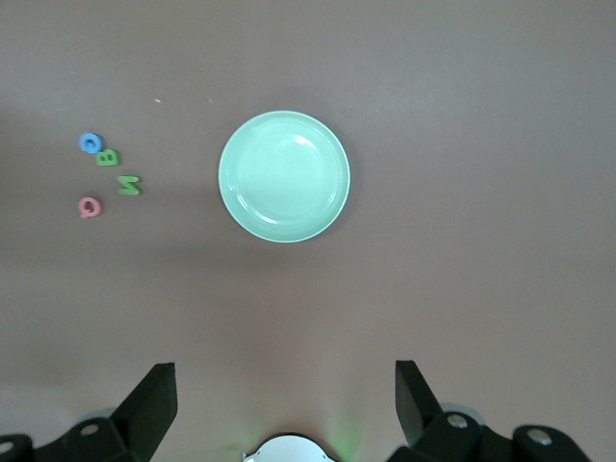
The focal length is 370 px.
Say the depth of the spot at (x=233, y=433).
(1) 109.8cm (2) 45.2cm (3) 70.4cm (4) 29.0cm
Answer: (3)
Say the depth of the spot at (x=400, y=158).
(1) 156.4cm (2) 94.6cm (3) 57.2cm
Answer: (3)
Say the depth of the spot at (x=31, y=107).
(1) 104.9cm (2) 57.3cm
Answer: (2)
